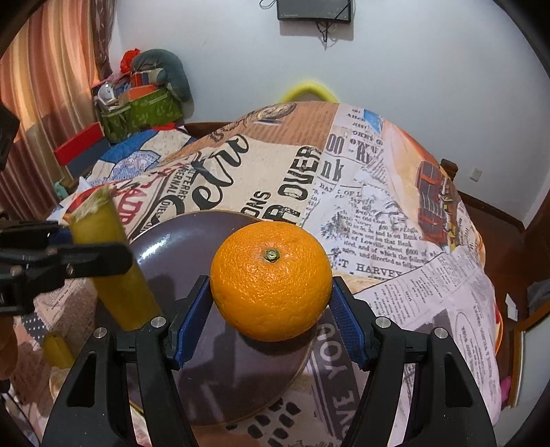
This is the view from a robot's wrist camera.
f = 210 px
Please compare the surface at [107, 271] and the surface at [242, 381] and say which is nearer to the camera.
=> the surface at [107, 271]
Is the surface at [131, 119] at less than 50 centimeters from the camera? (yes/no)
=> no
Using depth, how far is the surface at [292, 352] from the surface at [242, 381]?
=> 4.0 centimeters
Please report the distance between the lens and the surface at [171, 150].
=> 76.4 centimeters
